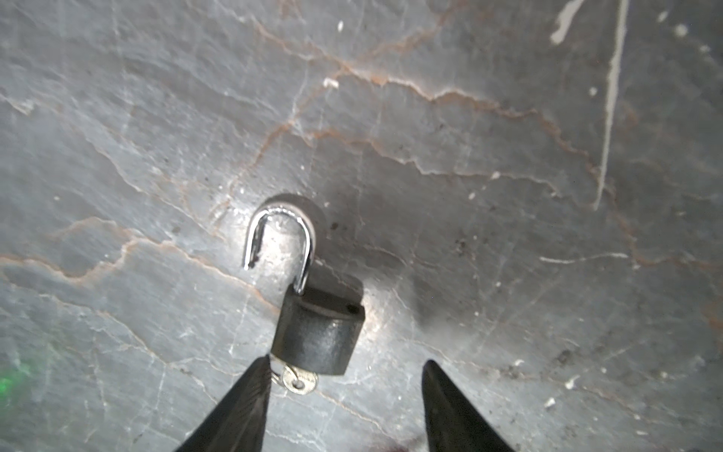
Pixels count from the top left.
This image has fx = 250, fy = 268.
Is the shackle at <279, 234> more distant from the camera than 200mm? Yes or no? no
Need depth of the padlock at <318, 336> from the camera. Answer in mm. 94mm
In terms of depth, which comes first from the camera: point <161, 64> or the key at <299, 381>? point <161, 64>
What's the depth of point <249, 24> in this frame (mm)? 76mm
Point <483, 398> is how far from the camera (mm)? 121mm
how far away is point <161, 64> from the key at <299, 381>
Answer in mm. 128mm
